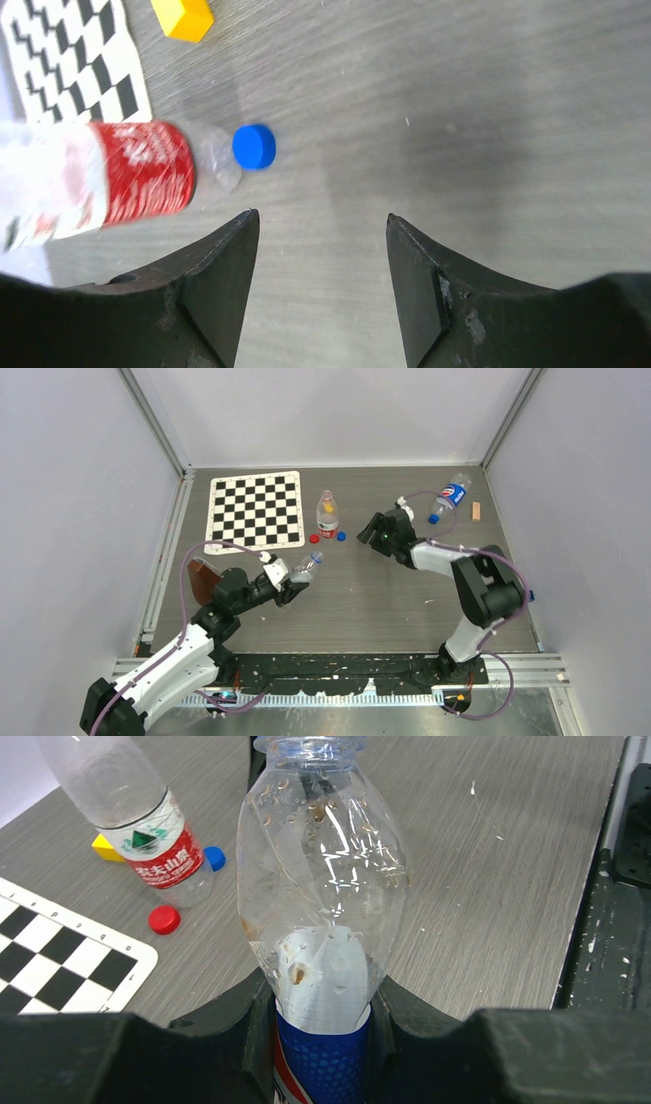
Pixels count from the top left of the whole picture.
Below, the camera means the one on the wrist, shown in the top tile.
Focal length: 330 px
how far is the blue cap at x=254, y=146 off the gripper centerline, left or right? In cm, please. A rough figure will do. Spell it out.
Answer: left: four centimetres
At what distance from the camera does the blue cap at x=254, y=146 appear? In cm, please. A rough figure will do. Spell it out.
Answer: twenty-one centimetres
